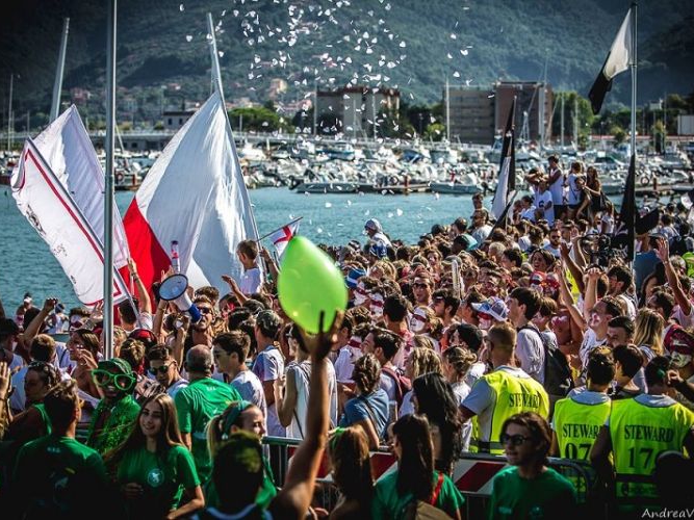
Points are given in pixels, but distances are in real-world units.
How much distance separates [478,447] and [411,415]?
1944mm

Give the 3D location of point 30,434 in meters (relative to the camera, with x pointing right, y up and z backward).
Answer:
(-1.75, -0.96, -6.12)

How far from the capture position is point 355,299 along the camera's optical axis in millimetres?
11601

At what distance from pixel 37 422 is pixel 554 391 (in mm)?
3799

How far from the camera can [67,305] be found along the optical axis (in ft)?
105

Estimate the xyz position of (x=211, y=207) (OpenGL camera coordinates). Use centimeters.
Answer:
(-170, 66, -1394)

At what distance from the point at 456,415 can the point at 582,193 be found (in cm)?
1469

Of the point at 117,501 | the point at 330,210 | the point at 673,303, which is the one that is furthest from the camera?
the point at 330,210

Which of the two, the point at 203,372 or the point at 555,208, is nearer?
the point at 203,372

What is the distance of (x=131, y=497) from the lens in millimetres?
5790

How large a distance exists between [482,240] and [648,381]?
1228 centimetres

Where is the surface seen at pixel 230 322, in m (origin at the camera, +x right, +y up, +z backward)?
(-0.91, -0.49, -8.68)

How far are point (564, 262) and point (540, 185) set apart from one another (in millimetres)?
9386

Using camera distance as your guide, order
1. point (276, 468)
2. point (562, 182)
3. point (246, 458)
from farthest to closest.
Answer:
point (562, 182) → point (276, 468) → point (246, 458)

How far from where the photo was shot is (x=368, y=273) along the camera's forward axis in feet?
42.6

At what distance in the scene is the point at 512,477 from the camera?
5309mm

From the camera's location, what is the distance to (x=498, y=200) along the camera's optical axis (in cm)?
2102

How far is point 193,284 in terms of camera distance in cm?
1359

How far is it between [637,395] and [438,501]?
5.98ft

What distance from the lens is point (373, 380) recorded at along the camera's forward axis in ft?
21.7

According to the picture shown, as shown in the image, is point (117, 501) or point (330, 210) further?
point (330, 210)

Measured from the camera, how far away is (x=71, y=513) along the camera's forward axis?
18.1ft

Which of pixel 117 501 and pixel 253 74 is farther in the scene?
pixel 253 74
